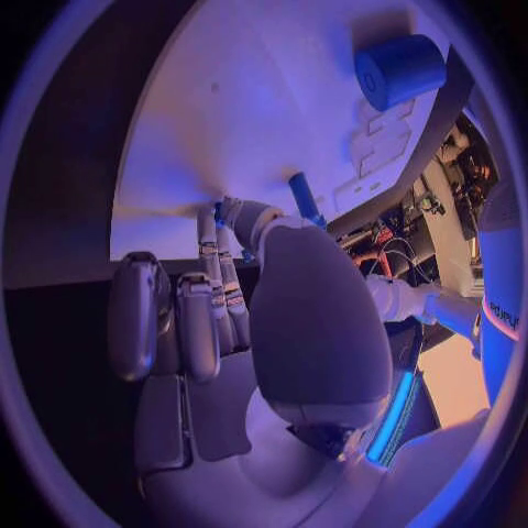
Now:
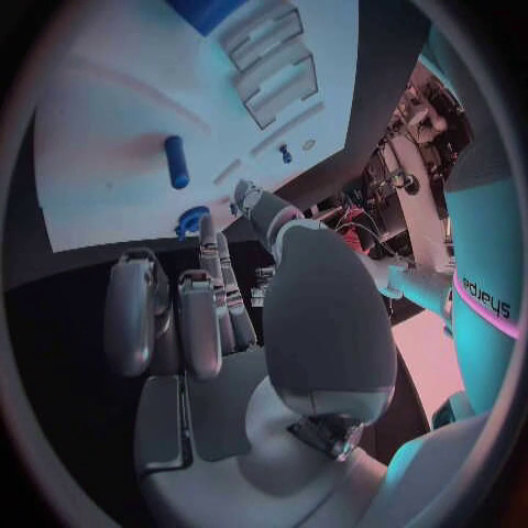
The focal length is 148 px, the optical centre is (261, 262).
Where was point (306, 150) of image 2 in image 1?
[372, 190]
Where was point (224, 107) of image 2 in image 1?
[338, 154]
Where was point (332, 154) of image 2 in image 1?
[385, 190]
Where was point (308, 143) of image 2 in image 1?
[375, 185]
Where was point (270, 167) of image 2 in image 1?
[340, 203]
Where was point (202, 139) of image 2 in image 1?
[310, 177]
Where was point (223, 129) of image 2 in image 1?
[328, 171]
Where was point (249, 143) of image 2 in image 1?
[337, 184]
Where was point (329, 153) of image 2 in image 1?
[383, 190]
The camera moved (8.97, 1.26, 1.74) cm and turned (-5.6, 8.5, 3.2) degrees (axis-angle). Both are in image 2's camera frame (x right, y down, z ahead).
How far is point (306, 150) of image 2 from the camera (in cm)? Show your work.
Same point in image 1: (372, 190)
Lens distortion: too large to triangulate
Depth by eye ≈ 22.4 cm
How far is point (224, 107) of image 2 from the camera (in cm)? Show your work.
Same point in image 1: (338, 154)
Lens distortion: too large to triangulate
Depth by eye ≈ 10.9 cm
